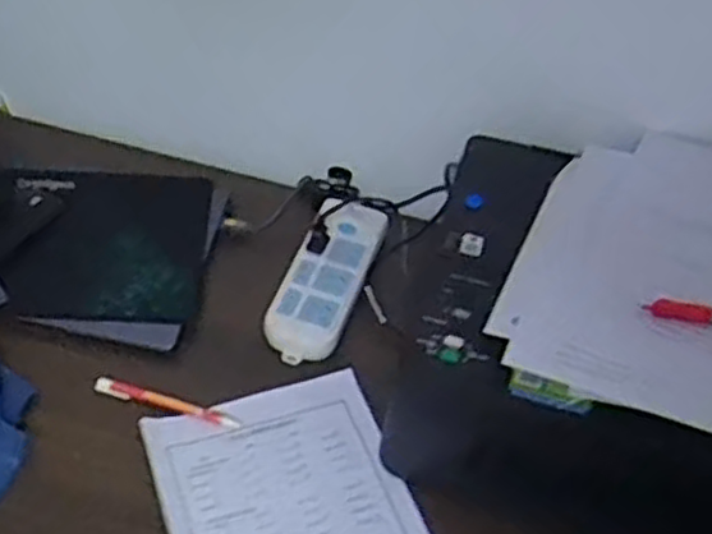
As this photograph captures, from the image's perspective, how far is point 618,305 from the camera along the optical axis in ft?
2.34

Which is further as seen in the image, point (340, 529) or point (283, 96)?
point (283, 96)

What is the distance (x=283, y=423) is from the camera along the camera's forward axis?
0.79 m

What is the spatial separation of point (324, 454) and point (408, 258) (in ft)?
0.81

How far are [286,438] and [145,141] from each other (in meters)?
0.48

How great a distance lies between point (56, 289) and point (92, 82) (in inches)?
13.01

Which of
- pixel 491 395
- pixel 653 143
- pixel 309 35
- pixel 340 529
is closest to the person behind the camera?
pixel 491 395

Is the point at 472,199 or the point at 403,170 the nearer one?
the point at 472,199

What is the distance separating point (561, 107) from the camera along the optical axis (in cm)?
86.8

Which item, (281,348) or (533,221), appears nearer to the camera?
(533,221)

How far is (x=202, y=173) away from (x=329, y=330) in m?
0.26

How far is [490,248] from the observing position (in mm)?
754

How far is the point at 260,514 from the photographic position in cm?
74.0

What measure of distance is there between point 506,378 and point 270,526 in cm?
24.1

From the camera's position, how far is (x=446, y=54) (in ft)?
2.74

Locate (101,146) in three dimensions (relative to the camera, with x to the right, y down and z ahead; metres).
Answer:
(-0.292, -0.138, 1.006)

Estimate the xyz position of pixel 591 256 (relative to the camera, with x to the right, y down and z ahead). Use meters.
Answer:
(0.190, -0.007, 0.752)

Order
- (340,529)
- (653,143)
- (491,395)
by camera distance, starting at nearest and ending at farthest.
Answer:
1. (491,395)
2. (340,529)
3. (653,143)

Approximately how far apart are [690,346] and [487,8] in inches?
12.23

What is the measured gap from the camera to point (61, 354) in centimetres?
80.9

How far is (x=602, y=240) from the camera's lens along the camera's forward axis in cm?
75.8

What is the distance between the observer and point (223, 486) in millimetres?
747

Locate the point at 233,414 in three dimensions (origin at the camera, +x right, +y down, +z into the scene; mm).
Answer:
(-112, 135, 796)
